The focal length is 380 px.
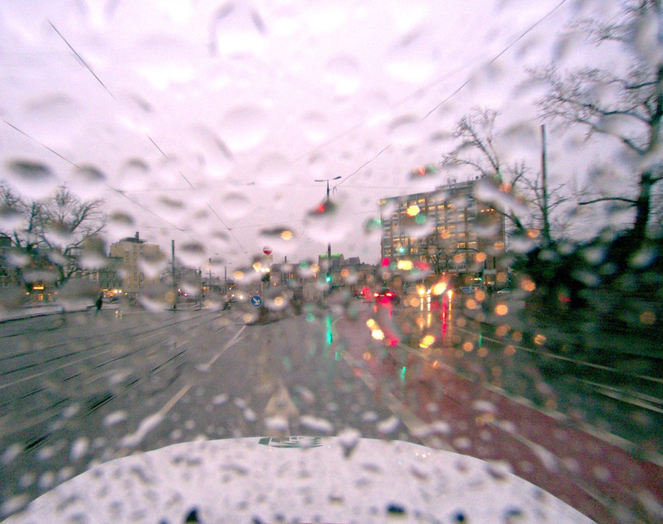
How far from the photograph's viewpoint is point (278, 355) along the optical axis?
1832 centimetres

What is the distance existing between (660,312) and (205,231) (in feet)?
65.2

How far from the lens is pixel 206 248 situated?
22389 mm

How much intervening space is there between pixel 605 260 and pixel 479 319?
273 inches

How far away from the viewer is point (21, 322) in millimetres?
27926

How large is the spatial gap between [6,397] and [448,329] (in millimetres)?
82868

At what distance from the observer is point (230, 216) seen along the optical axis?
22497 mm

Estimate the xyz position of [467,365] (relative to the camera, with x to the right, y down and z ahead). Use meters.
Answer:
(2.80, 2.17, 8.38)

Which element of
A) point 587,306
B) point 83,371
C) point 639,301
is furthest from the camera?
point 587,306

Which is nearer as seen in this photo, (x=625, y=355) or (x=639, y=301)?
(x=625, y=355)

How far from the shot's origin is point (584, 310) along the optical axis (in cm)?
1611

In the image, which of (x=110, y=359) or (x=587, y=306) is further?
(x=587, y=306)

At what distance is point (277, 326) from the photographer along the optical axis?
731 inches

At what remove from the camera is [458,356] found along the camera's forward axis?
31.8ft

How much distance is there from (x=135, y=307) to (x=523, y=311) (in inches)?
1813

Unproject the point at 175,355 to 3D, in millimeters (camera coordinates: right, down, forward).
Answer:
(-4105, 2410, 9436)

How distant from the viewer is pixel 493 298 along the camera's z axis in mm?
42038

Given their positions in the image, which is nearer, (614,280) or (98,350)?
(98,350)

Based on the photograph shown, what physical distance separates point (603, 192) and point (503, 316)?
10850mm

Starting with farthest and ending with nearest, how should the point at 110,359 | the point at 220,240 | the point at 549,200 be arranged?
the point at 549,200
the point at 220,240
the point at 110,359

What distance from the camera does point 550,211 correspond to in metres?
31.4

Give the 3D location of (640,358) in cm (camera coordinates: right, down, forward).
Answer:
(714, 228, 984)

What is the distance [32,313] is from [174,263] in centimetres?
1342
